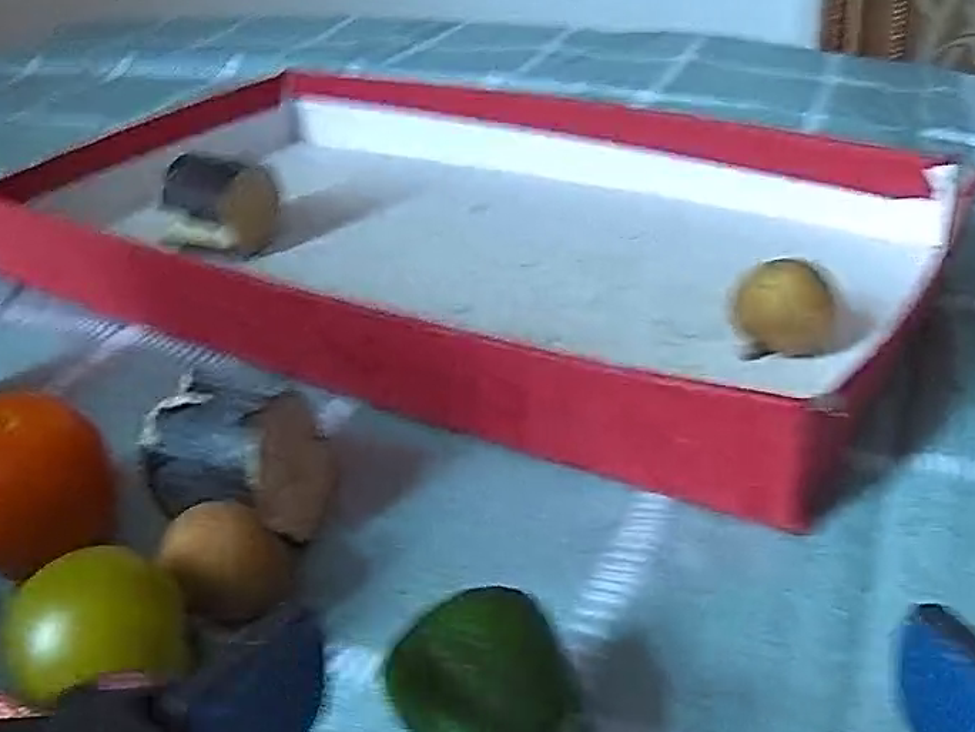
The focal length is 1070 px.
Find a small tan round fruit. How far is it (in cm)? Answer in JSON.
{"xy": [784, 307], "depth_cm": 29.0}
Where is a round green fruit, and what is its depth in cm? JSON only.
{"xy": [96, 615], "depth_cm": 16.5}
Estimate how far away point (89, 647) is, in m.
0.162
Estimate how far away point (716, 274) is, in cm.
35.1
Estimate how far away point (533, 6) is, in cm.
94.8
